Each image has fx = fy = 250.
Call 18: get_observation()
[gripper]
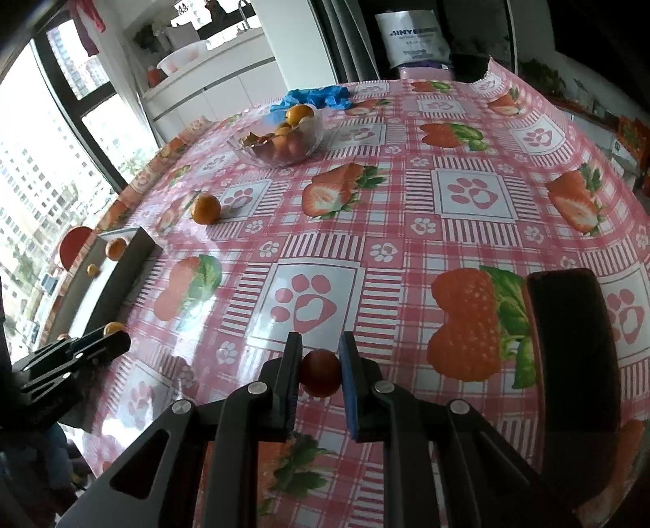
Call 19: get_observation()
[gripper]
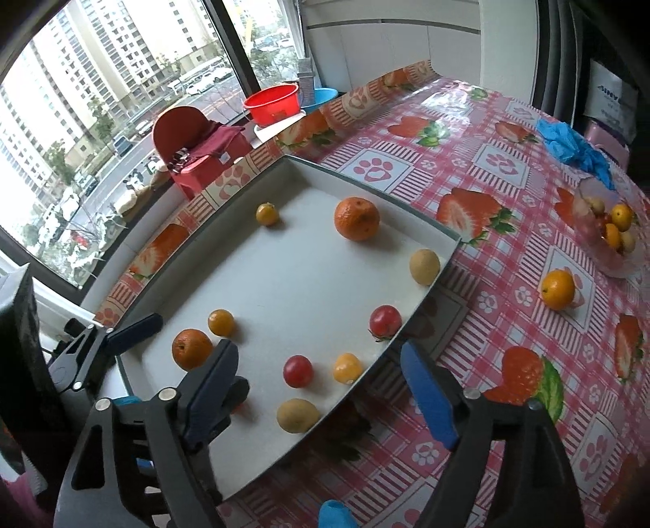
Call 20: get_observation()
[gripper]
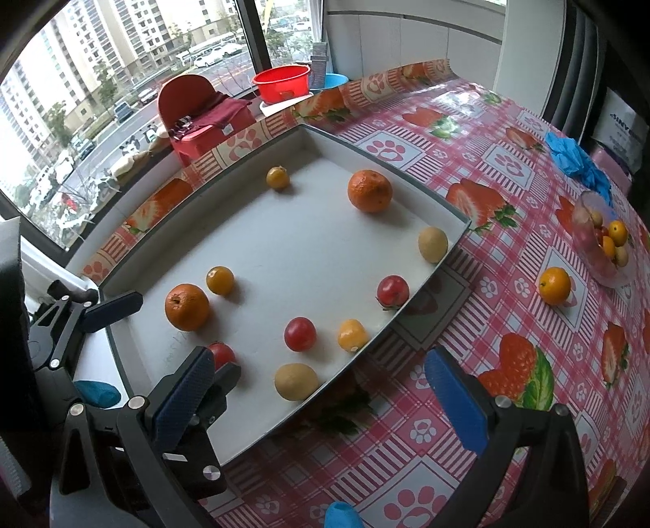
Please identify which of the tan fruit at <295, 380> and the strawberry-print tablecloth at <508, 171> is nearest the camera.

the tan fruit

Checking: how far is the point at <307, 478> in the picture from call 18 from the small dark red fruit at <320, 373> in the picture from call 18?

7.0 cm

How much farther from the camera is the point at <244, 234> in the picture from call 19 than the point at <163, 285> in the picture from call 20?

4.6 cm

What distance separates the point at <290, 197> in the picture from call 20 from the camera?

23.4 cm

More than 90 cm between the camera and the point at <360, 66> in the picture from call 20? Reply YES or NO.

YES

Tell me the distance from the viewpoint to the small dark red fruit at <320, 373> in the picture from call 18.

10.0 cm

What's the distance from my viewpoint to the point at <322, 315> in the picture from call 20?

18.0 cm

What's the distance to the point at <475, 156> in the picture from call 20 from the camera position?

24.2 cm

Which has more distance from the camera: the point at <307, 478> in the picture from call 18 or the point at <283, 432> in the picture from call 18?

the point at <307, 478> in the picture from call 18

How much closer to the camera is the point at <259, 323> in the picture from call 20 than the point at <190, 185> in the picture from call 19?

80.9 cm

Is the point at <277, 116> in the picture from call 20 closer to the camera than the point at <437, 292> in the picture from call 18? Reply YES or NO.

NO

